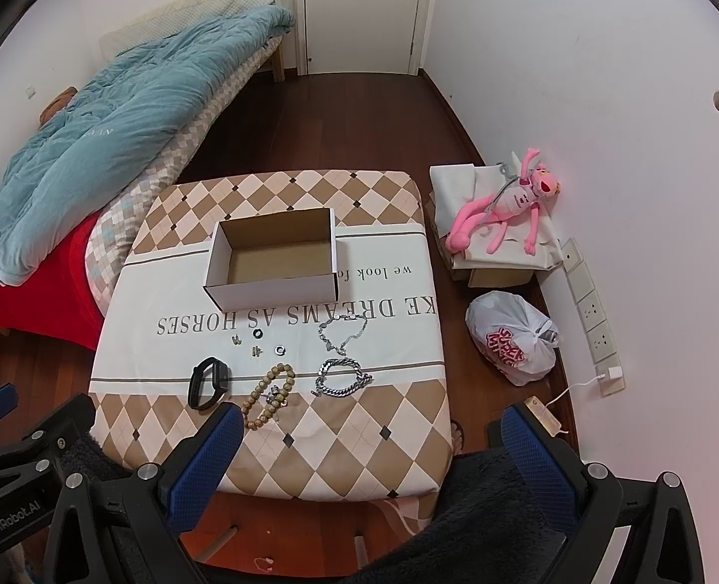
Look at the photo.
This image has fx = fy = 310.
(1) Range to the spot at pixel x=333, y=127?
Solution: 1507 mm, roughly.
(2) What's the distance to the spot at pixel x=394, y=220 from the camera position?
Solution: Its depth is about 531 mm.
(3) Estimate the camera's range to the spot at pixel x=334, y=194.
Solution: I'd estimate 564 mm.
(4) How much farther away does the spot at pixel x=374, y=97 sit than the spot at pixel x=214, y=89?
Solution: By about 915 mm.
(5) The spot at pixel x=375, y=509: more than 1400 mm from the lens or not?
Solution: No
